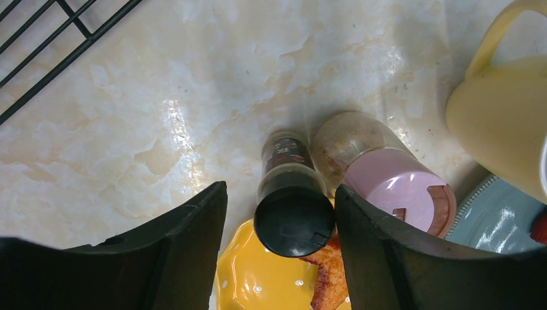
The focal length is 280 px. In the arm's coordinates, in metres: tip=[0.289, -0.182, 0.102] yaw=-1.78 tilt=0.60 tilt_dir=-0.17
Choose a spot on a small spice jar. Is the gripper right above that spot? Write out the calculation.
Small spice jar: at (295, 211)
Spot straight below the gripper: (278, 191)
Error right in the image ≈ 0.008 m
Error up in the image ≈ 0.002 m
Image right, in the arm's axes = (cos(yaw), sin(yaw)) = (cos(-1.78), sin(-1.78)) = (-0.208, -0.978)
Image up, in the arm's axes = (-sin(yaw), cos(yaw)) = (0.978, -0.208)
Move = error right × image right + error up × image up = 0.008 × (-0.208, -0.978) + 0.002 × (0.978, -0.208) = (0.000, -0.008) m
New position = tip + move = (0.289, -0.182) + (0.000, -0.008) = (0.289, -0.190) m
Distance to move = √(0.000² + (-0.008)²) = 0.008 m
Lined up (within 0.02 m)? 0.008 < 0.02, so yes
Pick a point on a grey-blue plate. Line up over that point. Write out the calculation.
Grey-blue plate: at (498, 211)
Spot straight below the gripper: (278, 191)
Error right in the image ≈ 0.185 m
Error up in the image ≈ -0.049 m
Image right, in the arm's axes = (cos(yaw), sin(yaw)) = (cos(-1.78), sin(-1.78)) = (-0.208, -0.978)
Image up, in the arm's axes = (-sin(yaw), cos(yaw)) = (0.978, -0.208)
Move = error right × image right + error up × image up = 0.185 × (-0.208, -0.978) + (-0.049) × (0.978, -0.208) = (-0.086, -0.171) m
New position = tip + move = (0.289, -0.182) + (-0.086, -0.171) = (0.203, -0.353) m
Distance to move = √((-0.086)² + (-0.171)²) = 0.191 m
Lined up already (within 0.02 m)? 0.191 ≥ 0.02, so no
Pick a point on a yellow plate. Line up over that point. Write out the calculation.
Yellow plate: at (264, 281)
Spot straight below the gripper: (278, 191)
Error right in the image ≈ -0.014 m
Error up in the image ≈ -0.130 m
Image right, in the arm's axes = (cos(yaw), sin(yaw)) = (cos(-1.78), sin(-1.78)) = (-0.208, -0.978)
Image up, in the arm's axes = (-sin(yaw), cos(yaw)) = (0.978, -0.208)
Move = error right × image right + error up × image up = -0.014 × (-0.208, -0.978) + (-0.130) × (0.978, -0.208) = (-0.124, 0.041) m
New position = tip + move = (0.289, -0.182) + (-0.124, 0.041) = (0.165, -0.141) m
Distance to move = √((-0.124)² + 0.041²) = 0.131 m
Lined up already (within 0.02 m)? 0.131 ≥ 0.02, so no
